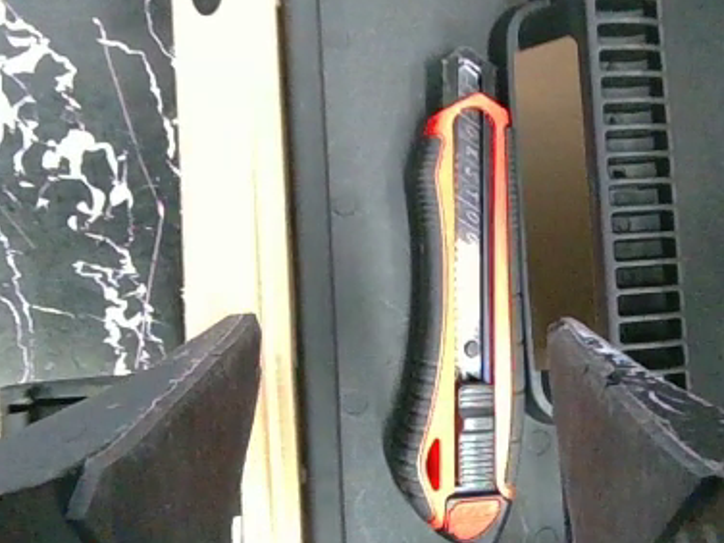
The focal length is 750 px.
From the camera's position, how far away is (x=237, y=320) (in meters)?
0.144

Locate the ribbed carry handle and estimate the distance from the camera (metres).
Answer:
(592, 193), 0.213 metres

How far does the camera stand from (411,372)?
242 millimetres

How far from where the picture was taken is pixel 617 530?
10.3 cm

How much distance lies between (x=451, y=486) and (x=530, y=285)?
6.8 centimetres

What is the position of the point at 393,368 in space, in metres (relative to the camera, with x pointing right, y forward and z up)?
(0.011, 0.245, -0.031)

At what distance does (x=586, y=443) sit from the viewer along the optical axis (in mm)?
120

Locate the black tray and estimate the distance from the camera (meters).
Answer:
(370, 116), 0.247 meters

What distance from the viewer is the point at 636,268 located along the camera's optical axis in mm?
214

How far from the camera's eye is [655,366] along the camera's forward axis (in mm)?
213

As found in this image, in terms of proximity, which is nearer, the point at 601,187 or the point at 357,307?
the point at 601,187

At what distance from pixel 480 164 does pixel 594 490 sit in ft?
0.466

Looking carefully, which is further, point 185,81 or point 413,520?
point 413,520

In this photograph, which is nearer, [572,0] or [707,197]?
[572,0]

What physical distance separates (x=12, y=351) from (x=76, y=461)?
0.294 metres

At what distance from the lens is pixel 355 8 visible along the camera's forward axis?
0.808 ft

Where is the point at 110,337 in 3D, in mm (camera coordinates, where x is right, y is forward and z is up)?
(-115, 354, -30)

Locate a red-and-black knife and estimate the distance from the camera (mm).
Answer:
[463, 318], 237 mm

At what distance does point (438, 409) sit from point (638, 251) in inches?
3.04

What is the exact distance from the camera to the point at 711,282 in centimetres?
27.1
